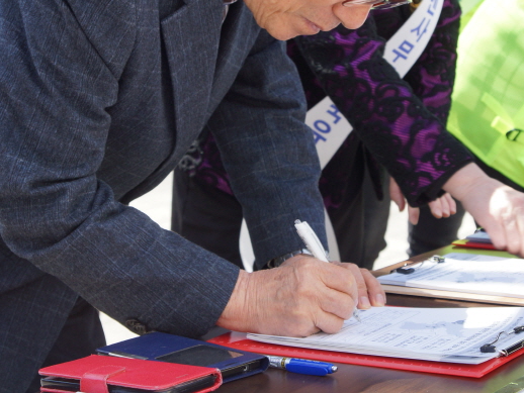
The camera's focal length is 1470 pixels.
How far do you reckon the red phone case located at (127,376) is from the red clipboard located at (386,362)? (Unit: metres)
0.22m

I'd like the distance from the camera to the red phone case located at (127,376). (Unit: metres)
1.15m

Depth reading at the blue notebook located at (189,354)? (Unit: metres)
1.21m

